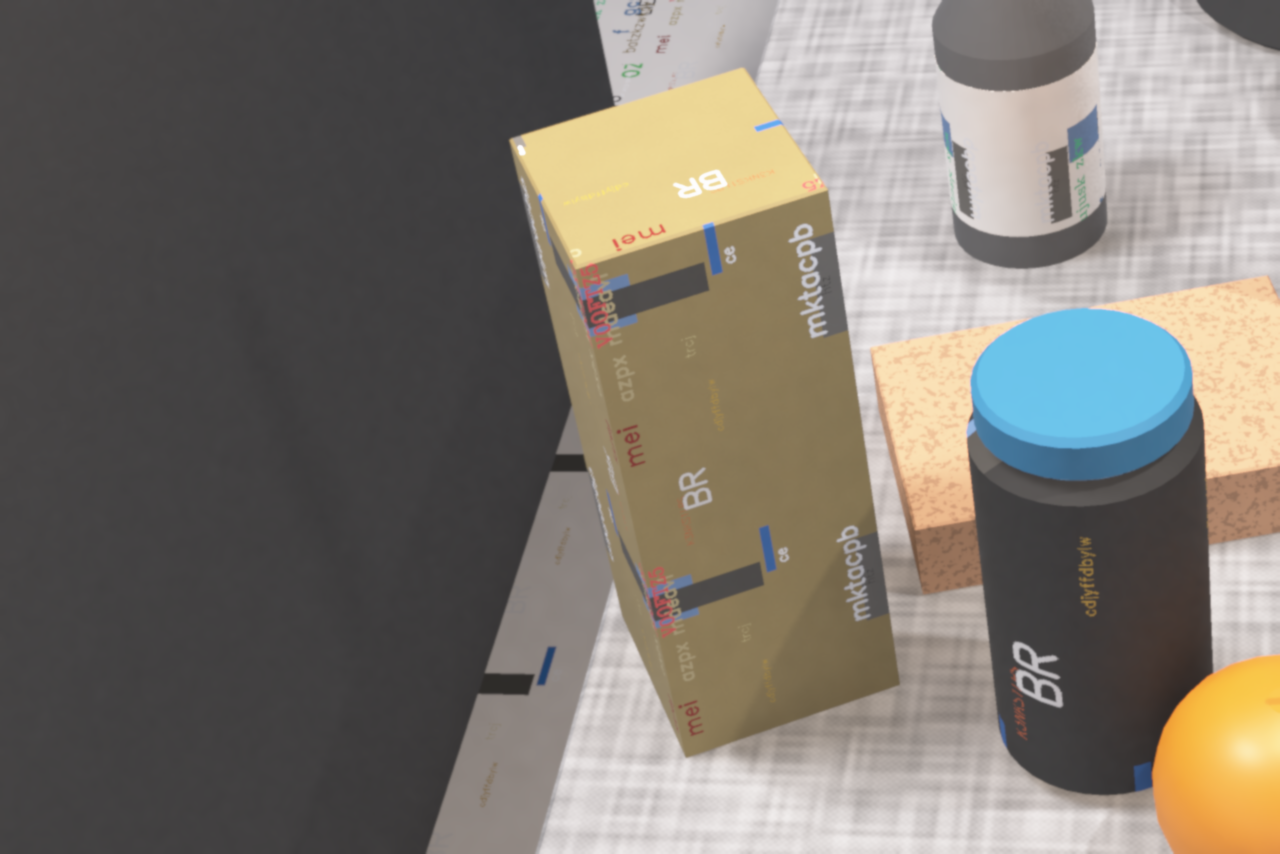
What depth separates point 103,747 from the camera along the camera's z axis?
1.198 m

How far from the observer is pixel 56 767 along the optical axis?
1153mm

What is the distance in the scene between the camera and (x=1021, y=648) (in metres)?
0.724

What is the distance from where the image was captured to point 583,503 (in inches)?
73.84

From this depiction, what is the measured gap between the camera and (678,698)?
77.8cm

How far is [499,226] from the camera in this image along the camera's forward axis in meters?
1.792

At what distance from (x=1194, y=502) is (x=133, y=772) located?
2.227ft

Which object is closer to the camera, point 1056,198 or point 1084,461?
point 1084,461

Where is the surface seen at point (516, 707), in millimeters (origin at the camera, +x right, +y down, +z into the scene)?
(-83, 189, 1725)

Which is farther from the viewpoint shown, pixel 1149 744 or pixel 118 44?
pixel 118 44

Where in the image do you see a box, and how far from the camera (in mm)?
[715, 403], 716 mm

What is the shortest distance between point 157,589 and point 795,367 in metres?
0.614

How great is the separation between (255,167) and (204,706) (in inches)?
11.41

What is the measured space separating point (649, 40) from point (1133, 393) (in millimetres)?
1728

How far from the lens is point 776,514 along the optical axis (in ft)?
2.450

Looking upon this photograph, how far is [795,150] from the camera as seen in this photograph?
70.1cm

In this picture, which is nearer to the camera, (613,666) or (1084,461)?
(1084,461)

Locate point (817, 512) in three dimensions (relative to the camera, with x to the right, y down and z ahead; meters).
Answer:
(0.052, 0.025, 0.751)
